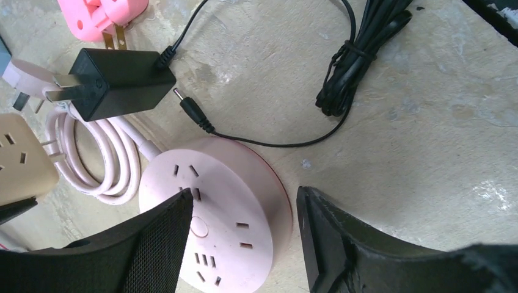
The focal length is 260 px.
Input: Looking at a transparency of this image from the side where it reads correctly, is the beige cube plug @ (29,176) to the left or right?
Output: Left.
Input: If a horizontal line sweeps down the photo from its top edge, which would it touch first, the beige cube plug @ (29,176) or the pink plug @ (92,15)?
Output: The pink plug.
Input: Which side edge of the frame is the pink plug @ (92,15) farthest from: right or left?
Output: Right.
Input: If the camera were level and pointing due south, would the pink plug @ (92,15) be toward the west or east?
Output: East.
